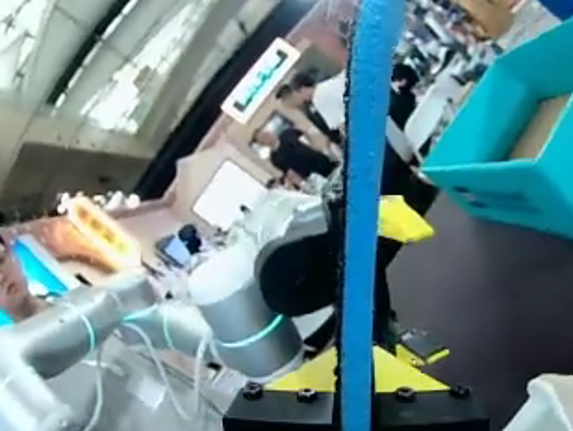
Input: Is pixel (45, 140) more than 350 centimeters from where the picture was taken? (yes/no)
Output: yes
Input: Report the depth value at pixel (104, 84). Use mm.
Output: 6016 millimeters
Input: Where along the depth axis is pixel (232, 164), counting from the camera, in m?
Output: 7.286 meters
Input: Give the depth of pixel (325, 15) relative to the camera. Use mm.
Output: 6542 millimeters
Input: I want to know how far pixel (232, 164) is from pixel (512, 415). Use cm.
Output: 717.5 centimeters
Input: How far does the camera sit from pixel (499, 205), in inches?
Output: 19.6 inches
